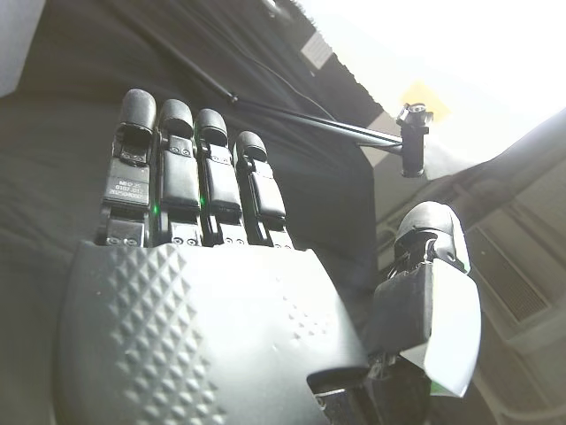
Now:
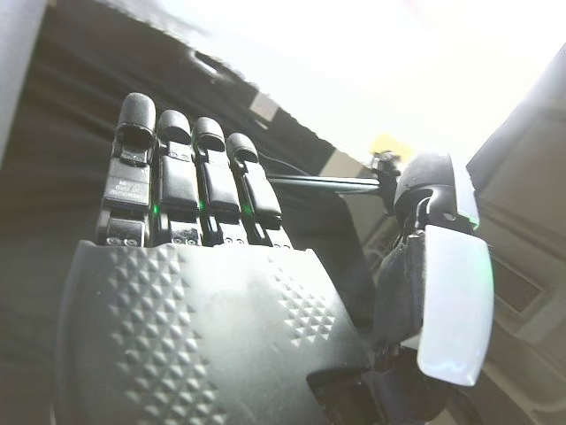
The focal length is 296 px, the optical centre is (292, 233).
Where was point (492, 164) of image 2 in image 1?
[538, 166]
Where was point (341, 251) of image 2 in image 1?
[353, 214]
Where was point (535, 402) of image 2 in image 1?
[506, 407]
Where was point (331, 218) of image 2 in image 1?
[351, 179]
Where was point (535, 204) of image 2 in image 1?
out of view
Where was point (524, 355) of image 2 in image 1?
[509, 362]
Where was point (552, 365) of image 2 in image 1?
[534, 378]
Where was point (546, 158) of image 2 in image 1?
out of view
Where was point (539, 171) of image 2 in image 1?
out of view
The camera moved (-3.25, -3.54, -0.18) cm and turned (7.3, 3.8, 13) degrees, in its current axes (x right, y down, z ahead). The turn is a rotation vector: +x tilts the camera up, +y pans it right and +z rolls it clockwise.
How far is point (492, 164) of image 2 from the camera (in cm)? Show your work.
Match in image 1: (538, 166)
Lens distortion: too large to triangulate
Depth ≈ 167.0 cm
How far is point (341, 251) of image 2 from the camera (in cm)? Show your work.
Match in image 1: (353, 214)
Lens distortion: small
Corrected for the turn = (353, 214) rotated by (-7.3, -3.8, -13) degrees = (331, 241)
Shift in x = 331 - 341 = -10 px
Pixels from centre = 331 - 292 = 39 px
Depth = (focal length · move right - pixels from centre · move ahead) / shift = (296 · (-3.25) - 39 · (-0.18)) / (-10) = (-962 - (-7.02)) / (-10) = -954.98 / (-10) = 95.5 cm
